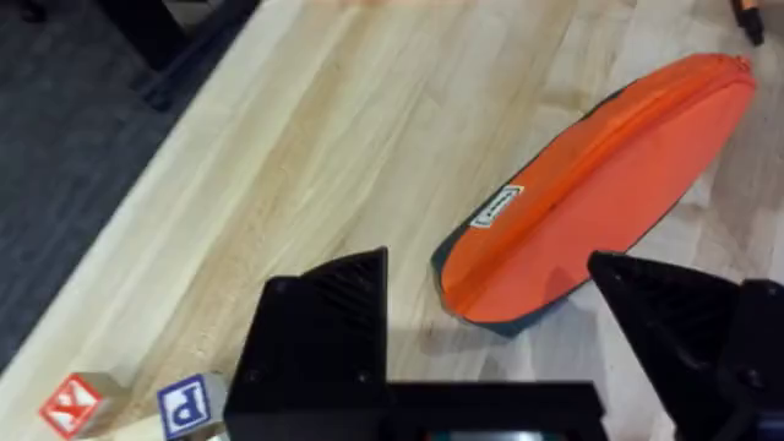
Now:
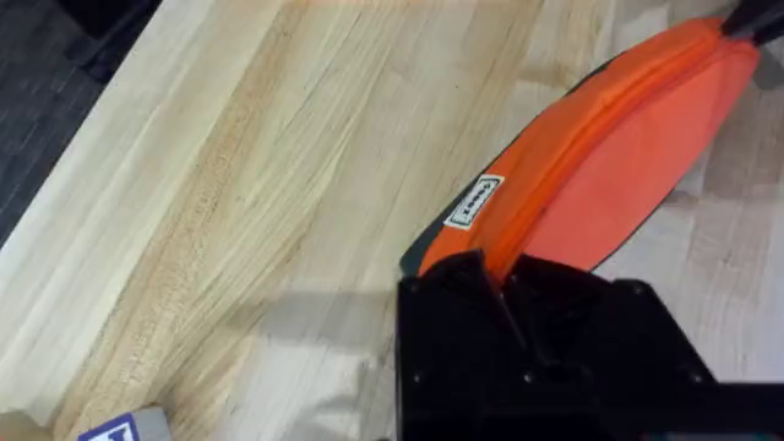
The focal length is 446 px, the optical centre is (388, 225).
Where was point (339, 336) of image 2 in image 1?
hidden
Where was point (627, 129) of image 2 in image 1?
[628, 141]
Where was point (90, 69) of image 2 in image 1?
[150, 98]
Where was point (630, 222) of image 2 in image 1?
[636, 225]
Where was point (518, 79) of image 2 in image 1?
[540, 103]
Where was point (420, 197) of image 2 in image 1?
[450, 204]
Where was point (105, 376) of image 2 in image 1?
[178, 348]
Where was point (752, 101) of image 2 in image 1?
[757, 124]
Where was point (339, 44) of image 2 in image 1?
[383, 74]
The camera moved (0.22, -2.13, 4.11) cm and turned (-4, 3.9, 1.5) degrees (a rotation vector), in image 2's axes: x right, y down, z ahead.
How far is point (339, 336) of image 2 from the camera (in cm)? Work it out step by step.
In image 1: hidden, so can't triangulate
Depth by eye ≈ 26.8 cm
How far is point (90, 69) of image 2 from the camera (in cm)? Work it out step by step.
In image 1: (150, 98)
Lens distortion: small
With the camera's turn undone = (150, 98) rotated by (4, -3.9, -1.5) degrees = (99, 65)
Parallax in x = 99 − 90 = 9 px, too small to triangulate
Depth by eye ≈ 118.9 cm
